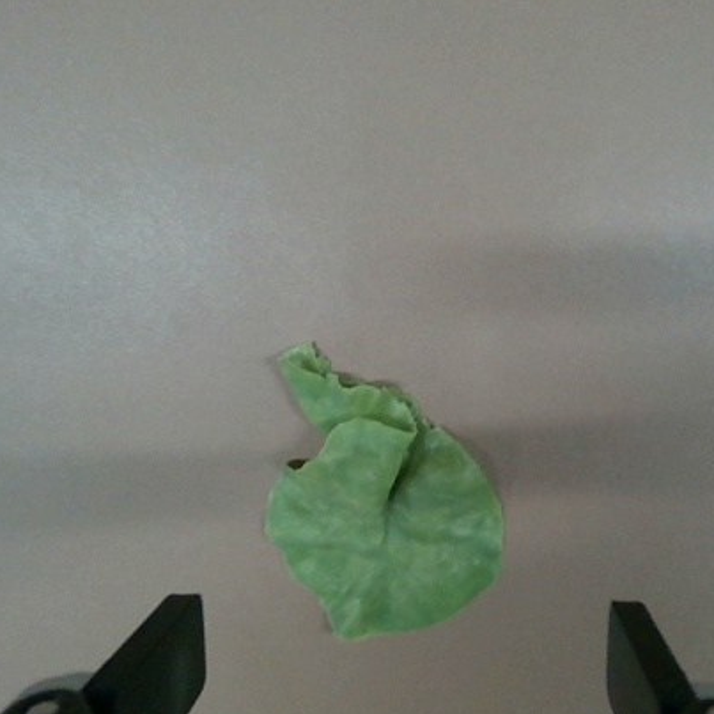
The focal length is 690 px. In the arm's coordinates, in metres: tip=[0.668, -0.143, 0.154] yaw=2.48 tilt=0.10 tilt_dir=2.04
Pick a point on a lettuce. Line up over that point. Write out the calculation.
Lettuce: at (381, 519)
Spot straight below the gripper: (398, 471)
Error right in the image ~ -0.009 m
Error up in the image ~ -0.025 m
Image right, in the arm's axes = (cos(yaw), sin(yaw)) = (cos(2.48), sin(2.48)) = (-0.789, 0.614)
Image up, in the arm's axes = (-sin(yaw), cos(yaw)) = (-0.614, -0.789)
Move = error right * image right + error up * image up = -0.009 * (-0.789, 0.614) + (-0.025) * (-0.614, -0.789) = (0.022, 0.014) m
Target = tip + move = (0.668, -0.143) + (0.022, 0.014) = (0.690, -0.129) m
Distance to move = sqrt(0.022**2 + 0.014**2) = 0.026 m
Lined up before moving (within 0.02 m)? 0.026 >= 0.02, so no
